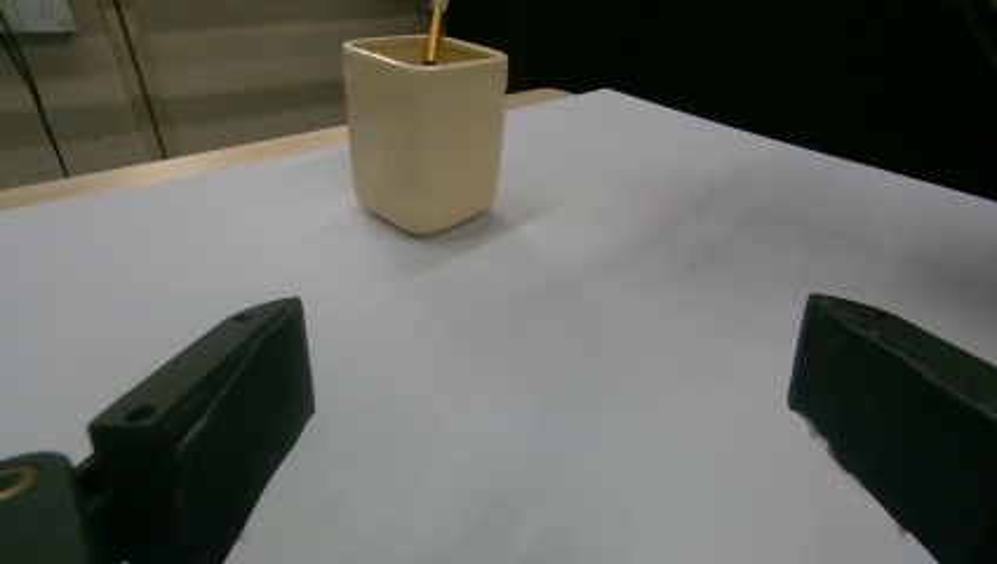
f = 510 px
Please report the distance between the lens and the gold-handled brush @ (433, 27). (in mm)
342 mm
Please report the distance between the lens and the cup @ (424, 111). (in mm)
285 mm
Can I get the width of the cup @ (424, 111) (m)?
0.098 m
